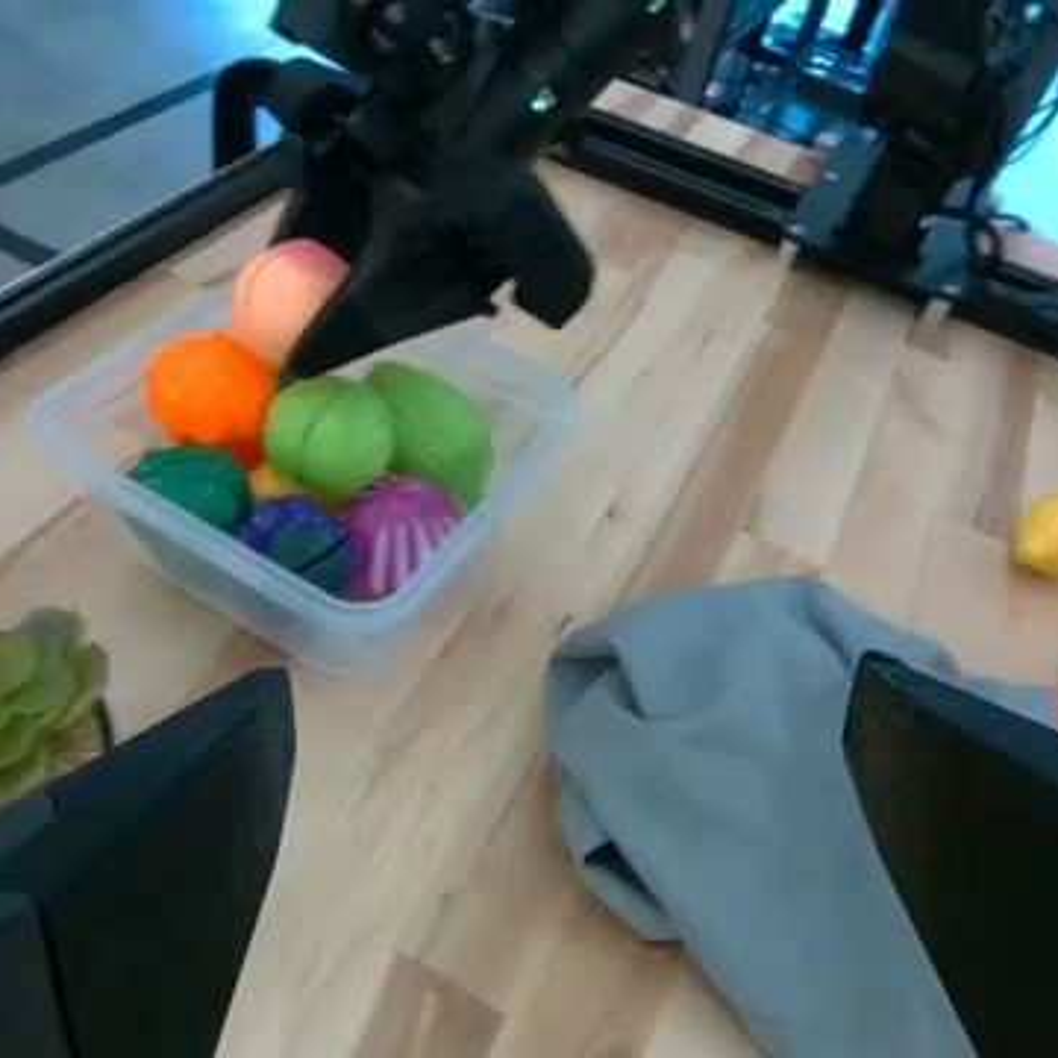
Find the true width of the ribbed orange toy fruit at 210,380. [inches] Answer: 2.0 inches
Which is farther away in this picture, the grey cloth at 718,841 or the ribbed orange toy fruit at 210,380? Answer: the ribbed orange toy fruit
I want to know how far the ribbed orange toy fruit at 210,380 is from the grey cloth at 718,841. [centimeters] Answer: 25.6 centimeters
